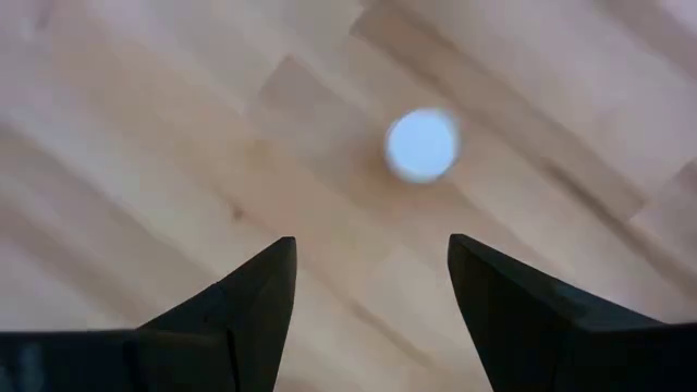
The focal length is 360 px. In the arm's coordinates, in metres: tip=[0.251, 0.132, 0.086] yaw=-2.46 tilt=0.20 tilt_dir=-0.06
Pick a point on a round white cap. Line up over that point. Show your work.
Round white cap: at (423, 144)
Where the gripper would land: (388, 189)
Error right in the image ≈ 0.014 m
Error up in the image ≈ 0.031 m
Image right, in the arm's axes = (cos(yaw), sin(yaw)) = (cos(-2.46), sin(-2.46)) = (-0.777, -0.630)
Image up, in the arm's axes = (-sin(yaw), cos(yaw)) = (0.630, -0.777)
Move = error right · image right + error up · image up = 0.014 · (-0.777, -0.630) + 0.031 · (0.630, -0.777) = (0.009, -0.033) m
Target = tip + move = (0.251, 0.132) + (0.009, -0.033) = (0.260, 0.099) m
Length of the move = √(0.009² + (-0.033)²) = 0.034 m
Lined up before the move (within 0.02 m)? 0.034 ≥ 0.02, so no
